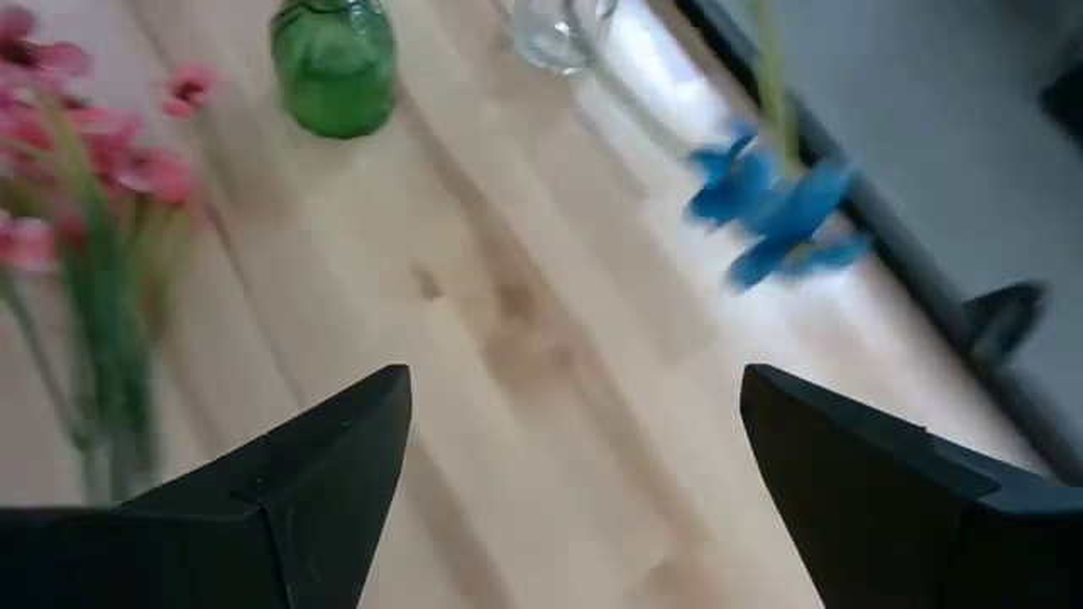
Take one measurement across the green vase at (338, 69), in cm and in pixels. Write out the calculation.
Physical size ≈ 5.8 cm
Edge pixels: (276, 69), (393, 69)
Size in the image = 393 − 276 = 117 px
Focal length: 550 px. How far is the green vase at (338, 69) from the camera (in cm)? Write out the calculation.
Distance from the camera = focal length × physical size / size in the image = 550 × 5.8 / 117 = 27.3 cm
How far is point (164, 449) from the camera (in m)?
0.240
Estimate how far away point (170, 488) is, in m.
0.061
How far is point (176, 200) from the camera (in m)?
0.268
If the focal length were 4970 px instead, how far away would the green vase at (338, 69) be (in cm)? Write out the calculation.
Distance from the camera = focal length × physical size / size in the image = 4970 × 5.8 / 117 = 246.4 cm
